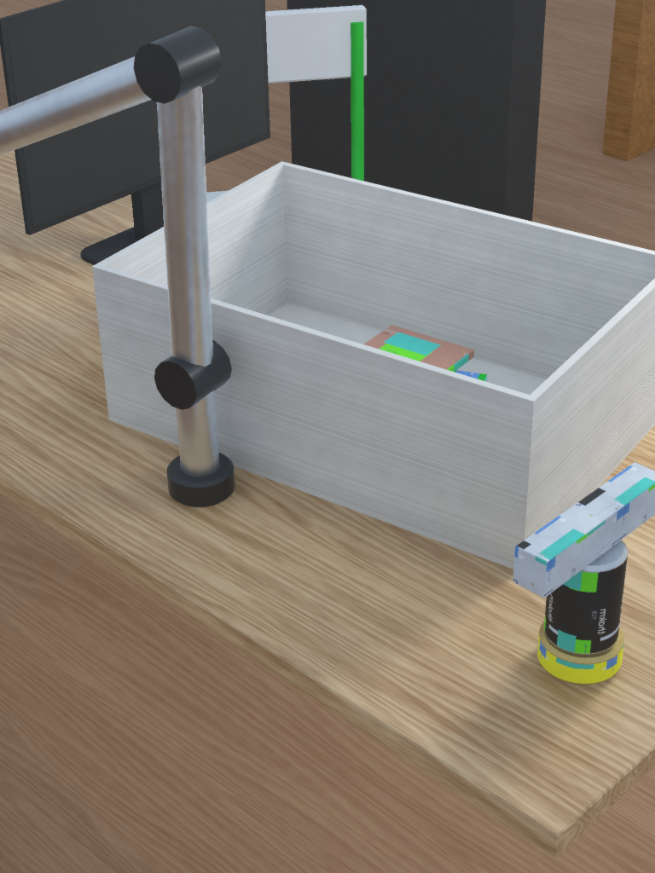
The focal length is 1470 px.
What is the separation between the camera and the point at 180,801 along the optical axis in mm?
2342

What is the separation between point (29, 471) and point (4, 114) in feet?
1.429

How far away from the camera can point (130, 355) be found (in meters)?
1.831

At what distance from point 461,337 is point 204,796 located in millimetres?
870

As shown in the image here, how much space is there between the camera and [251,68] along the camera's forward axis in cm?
235.7

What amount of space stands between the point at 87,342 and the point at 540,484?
2.562ft

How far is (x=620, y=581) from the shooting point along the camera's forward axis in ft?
4.657

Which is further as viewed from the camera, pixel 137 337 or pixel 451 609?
pixel 137 337

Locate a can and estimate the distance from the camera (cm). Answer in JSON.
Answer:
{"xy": [588, 605], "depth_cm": 141.8}

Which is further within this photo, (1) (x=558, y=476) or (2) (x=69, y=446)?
(2) (x=69, y=446)

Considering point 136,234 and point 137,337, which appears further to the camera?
point 136,234

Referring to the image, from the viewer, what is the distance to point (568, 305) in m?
1.905

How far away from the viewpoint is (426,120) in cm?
380.5

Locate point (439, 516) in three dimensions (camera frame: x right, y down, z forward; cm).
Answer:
(12.6, 9.0, 165.9)

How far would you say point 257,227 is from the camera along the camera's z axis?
2.056m

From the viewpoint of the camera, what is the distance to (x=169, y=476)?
1.743m

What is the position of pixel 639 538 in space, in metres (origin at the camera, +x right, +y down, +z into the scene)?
(0.355, 0.116, 1.677)

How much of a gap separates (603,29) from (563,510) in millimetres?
4460
